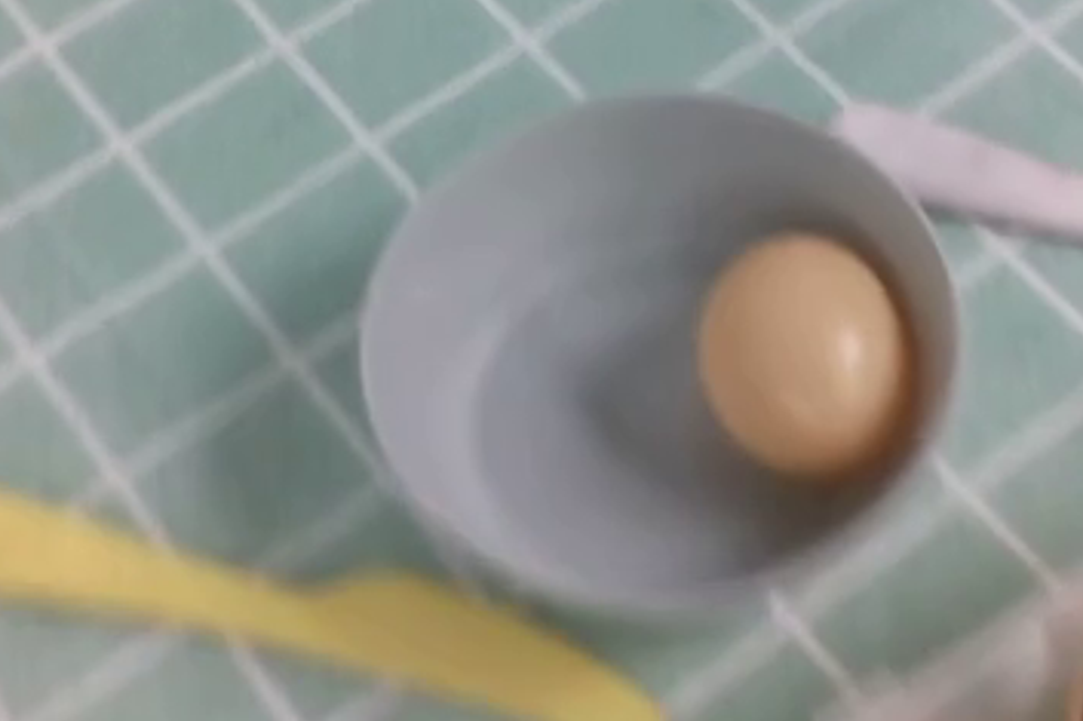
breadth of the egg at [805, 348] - 4.5 cm.
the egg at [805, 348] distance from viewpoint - 39.2 cm.
